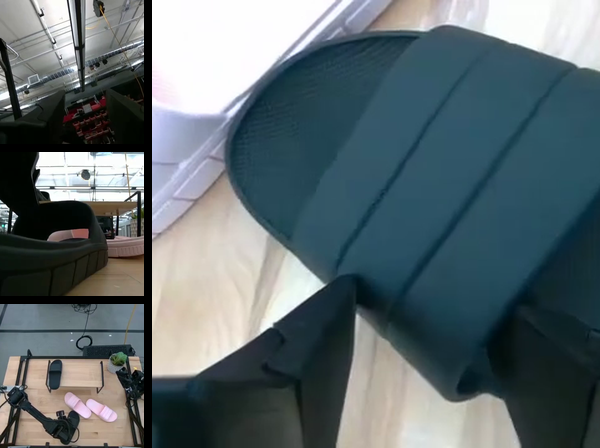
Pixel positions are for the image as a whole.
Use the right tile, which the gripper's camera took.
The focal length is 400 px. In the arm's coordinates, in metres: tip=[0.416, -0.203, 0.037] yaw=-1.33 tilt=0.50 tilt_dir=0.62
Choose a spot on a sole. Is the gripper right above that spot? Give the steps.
Sole: pixel (425, 343)
Spot straight below the gripper: (420, 298)
Gap right in the picture ~ 0.001 m
Gap up in the picture ~ -0.011 m
Picture right, in the arm's axes = (cos(yaw), sin(yaw)) = (cos(-1.33), sin(-1.33)) = (0.238, -0.971)
Picture up, in the arm's axes = (-sin(yaw), cos(yaw)) = (0.971, 0.238)
Move = gap right * picture right + gap up * picture up = 0.001 * (0.238, -0.971) + (-0.011) * (0.971, 0.238) = (-0.010, -0.004) m
New position = tip + move = (0.416, -0.203) + (-0.010, -0.004) = (0.406, -0.207) m
Distance to move = sqrt((-0.010)**2 + (-0.004)**2) = 0.011 m
Lined up (within 0.02 m)? 0.011 < 0.02, so yes
